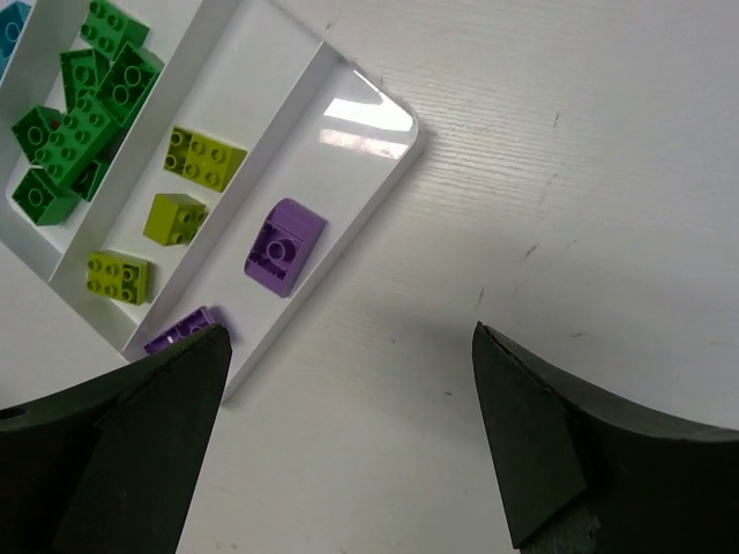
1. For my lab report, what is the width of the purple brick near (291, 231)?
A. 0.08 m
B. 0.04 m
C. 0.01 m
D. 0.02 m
B
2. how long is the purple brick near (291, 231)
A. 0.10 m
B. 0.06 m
B
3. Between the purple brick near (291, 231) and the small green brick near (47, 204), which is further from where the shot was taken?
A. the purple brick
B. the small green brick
B
